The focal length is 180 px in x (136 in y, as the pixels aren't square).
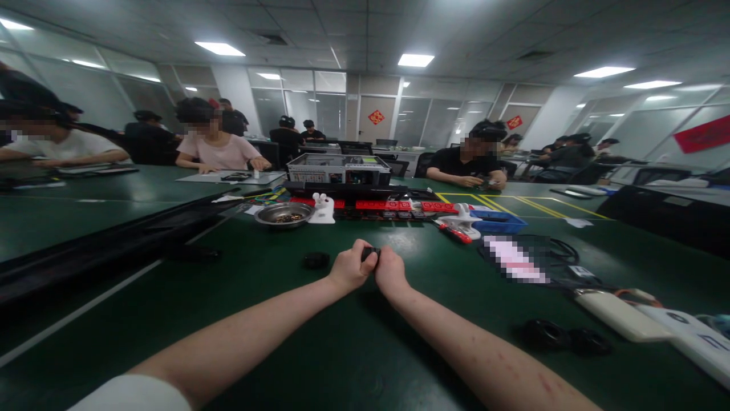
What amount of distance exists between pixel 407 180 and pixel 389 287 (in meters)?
1.14

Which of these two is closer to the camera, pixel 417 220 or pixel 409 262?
pixel 409 262

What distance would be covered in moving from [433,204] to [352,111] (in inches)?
232.63

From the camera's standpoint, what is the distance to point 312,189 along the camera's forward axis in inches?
26.12

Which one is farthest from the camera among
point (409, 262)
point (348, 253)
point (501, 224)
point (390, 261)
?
point (501, 224)

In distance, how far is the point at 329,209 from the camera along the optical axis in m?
0.58

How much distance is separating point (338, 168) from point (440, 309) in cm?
62.5

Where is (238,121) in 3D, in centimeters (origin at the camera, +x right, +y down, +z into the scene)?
(-354.9, -327.7, 508.5)

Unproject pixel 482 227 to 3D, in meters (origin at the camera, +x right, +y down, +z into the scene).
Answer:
(0.374, 0.079, 0.554)

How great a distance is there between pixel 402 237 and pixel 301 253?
0.28 meters

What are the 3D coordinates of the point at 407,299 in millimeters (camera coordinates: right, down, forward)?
(62, 164, 241)

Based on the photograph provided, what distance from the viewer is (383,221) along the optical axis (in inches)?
23.32

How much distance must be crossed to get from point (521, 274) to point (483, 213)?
29.1 centimetres

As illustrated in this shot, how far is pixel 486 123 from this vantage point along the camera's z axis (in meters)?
1.13

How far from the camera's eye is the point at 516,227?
0.56m

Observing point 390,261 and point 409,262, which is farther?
point 409,262

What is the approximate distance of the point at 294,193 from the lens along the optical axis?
611mm

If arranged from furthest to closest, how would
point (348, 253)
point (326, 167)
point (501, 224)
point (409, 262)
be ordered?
point (326, 167)
point (501, 224)
point (409, 262)
point (348, 253)

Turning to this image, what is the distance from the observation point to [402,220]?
1.982 feet

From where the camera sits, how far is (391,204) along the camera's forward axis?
63.0 cm

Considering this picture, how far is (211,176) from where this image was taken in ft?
3.21

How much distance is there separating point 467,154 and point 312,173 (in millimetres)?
1105
